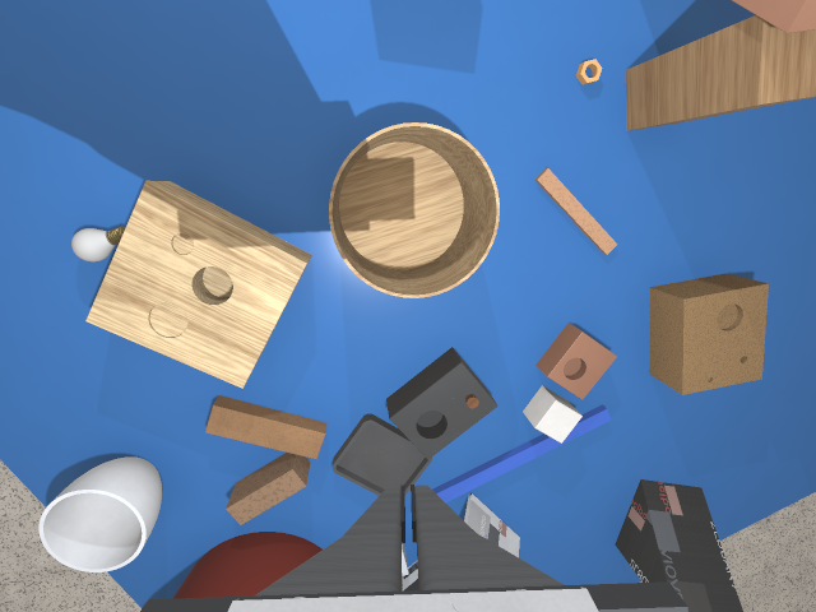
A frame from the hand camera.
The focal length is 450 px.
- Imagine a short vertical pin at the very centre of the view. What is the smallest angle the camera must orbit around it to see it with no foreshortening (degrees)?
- 74°.
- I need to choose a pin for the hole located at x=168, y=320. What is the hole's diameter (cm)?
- 3cm.
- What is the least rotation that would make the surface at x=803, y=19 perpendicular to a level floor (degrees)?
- 54°.
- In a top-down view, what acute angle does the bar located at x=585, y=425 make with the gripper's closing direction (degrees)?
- 25°.
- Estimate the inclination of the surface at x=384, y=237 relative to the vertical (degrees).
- 90°.
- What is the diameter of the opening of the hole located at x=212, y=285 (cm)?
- 4cm.
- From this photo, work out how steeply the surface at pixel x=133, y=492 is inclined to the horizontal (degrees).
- 88°.
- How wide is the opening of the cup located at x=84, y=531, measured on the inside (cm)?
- 9cm.
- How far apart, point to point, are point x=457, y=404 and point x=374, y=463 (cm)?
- 13cm.
